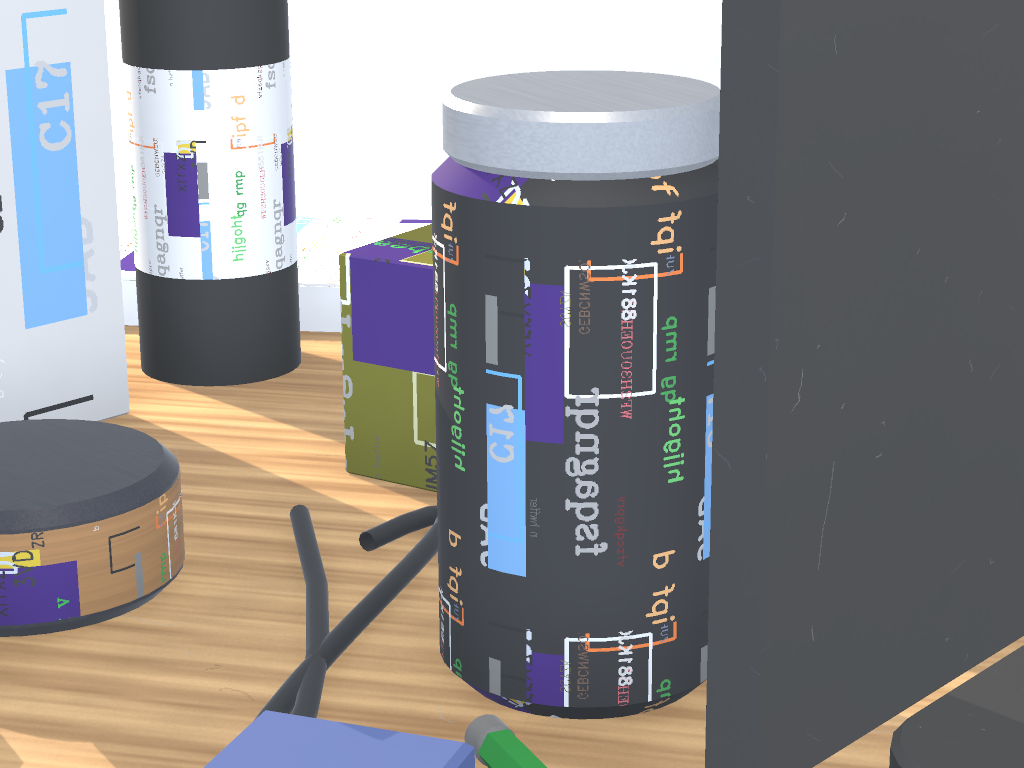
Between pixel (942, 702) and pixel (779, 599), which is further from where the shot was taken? pixel (942, 702)
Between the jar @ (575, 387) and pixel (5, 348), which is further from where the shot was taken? pixel (5, 348)
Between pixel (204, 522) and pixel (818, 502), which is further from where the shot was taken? pixel (204, 522)
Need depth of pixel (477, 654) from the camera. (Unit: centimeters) 49.3 cm
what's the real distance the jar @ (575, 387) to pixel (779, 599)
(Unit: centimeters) 21.2 cm
